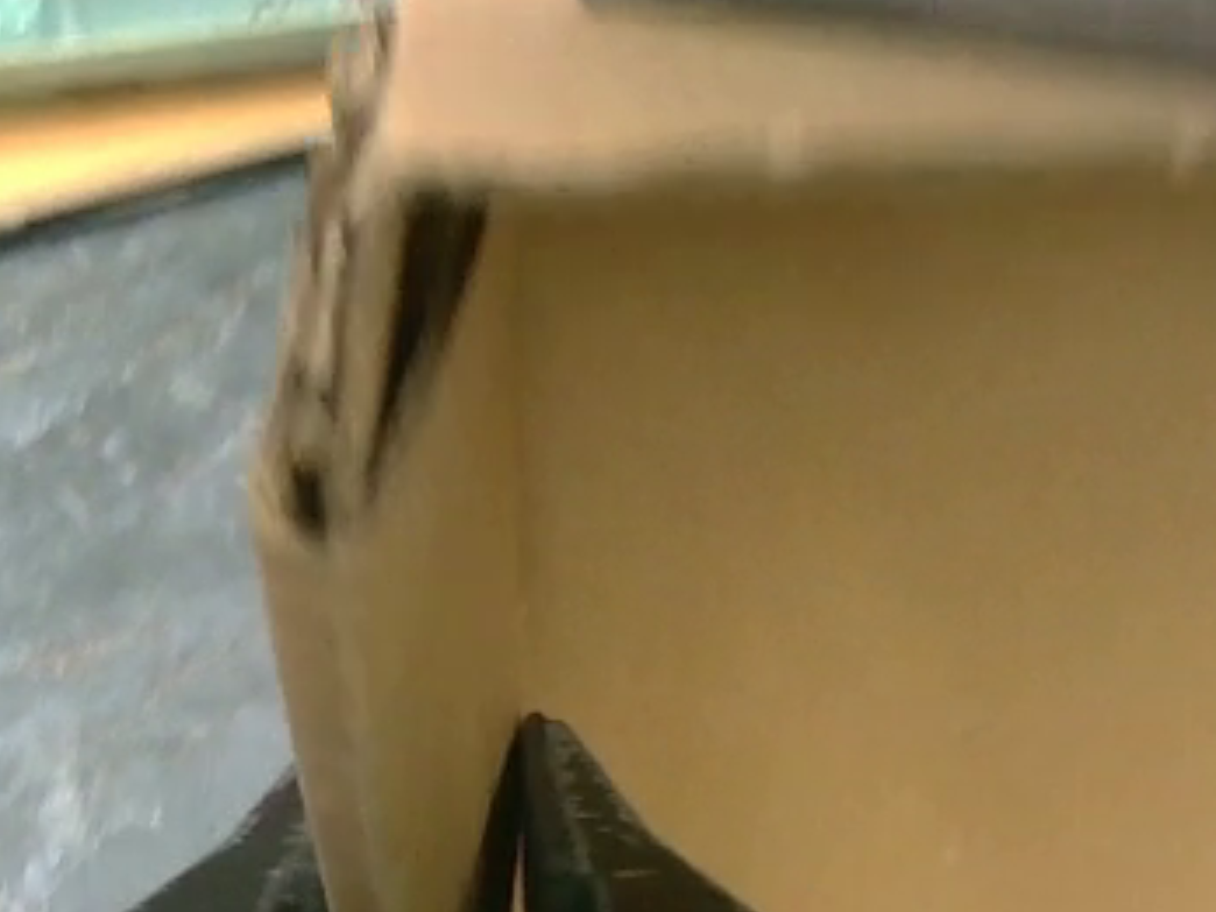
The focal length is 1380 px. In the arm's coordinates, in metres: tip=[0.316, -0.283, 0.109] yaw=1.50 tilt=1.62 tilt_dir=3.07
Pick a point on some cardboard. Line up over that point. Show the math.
Cardboard: at (997, 469)
Going straight down, the gripper lands at: (448, 759)
Offset right in the picture ≈ 0.054 m
Offset up in the picture ≈ 0.012 m
Picture right, in the arm's axes = (cos(yaw), sin(yaw)) = (cos(1.50), sin(1.50)) = (0.071, 0.997)
Picture up, in the arm's axes = (-sin(yaw), cos(yaw)) = (-0.997, 0.071)
Move = offset right × picture right + offset up × picture up = 0.054 × (0.071, 0.997) + 0.012 × (-0.997, 0.071) = (-0.008, 0.055) m
Target = tip + move = (0.316, -0.283) + (-0.008, 0.055) = (0.308, -0.228) m
Distance to move = √((-0.008)² + 0.055²) = 0.056 m
Lined up to begin with (within 0.02 m)? 0.056 ≥ 0.02, so no
